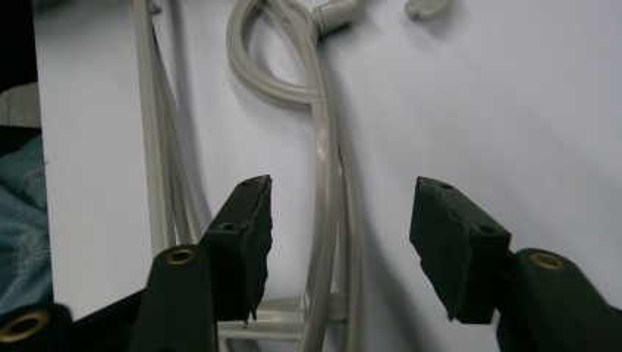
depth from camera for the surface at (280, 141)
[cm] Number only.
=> 17.2
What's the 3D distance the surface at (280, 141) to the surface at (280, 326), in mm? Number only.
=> 92
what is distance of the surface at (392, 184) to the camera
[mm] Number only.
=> 147
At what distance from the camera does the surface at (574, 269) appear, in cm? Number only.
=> 6.3
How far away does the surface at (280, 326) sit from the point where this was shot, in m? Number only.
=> 0.121
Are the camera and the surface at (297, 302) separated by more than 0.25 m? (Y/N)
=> N
